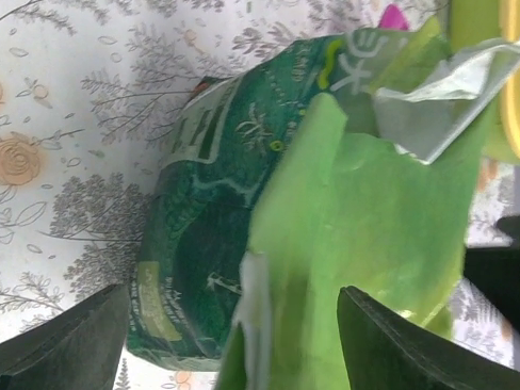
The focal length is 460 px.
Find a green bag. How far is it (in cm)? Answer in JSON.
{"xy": [245, 110], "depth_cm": 23.1}
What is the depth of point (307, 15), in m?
0.400
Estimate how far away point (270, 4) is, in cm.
37.3
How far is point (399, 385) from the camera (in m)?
0.093
